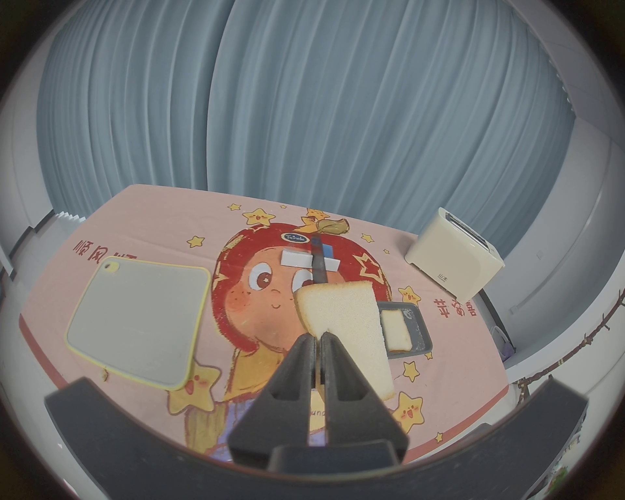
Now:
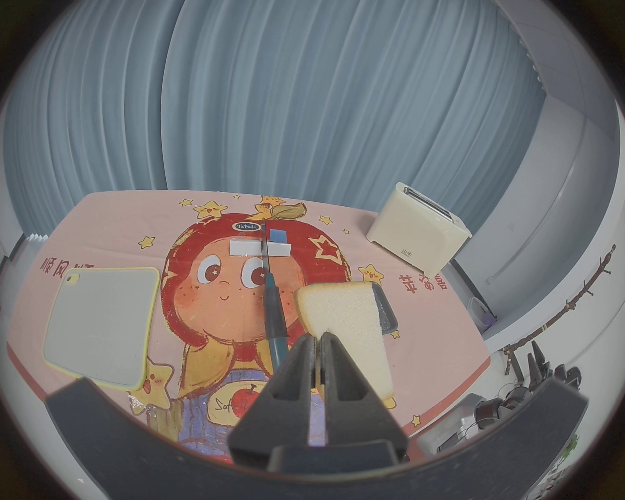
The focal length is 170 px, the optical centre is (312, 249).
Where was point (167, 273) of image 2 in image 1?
[218, 276]
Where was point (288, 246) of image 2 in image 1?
[337, 262]
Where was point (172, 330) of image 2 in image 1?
[222, 333]
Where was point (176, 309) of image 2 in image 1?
[227, 313]
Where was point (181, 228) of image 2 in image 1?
[231, 232]
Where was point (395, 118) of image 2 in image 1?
[433, 140]
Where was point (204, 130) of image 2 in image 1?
[249, 137]
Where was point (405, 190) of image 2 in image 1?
[446, 216]
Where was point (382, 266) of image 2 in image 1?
[419, 288]
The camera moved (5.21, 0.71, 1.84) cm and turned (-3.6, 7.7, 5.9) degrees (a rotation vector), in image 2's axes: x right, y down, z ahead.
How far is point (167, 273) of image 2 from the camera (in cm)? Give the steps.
In image 1: (218, 276)
Lens distortion: too large to triangulate
Depth ≈ 23.5 cm
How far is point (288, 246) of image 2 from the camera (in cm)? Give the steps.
In image 1: (337, 262)
Lens distortion: small
With the camera's turn undone = (337, 262) rotated by (3.6, -7.7, -5.9) degrees = (315, 250)
Parallax in x = 315 - 288 = 27 px
Pixels from centre = 315 - 312 = 3 px
Depth = (focal length * move right - pixels from centre * move ahead) / parallax = (170 * 5.21 - 3 * 1.84) / 27 = (885.7 - 5.52) / 27 = 880.18 / 27 = 32.6 cm
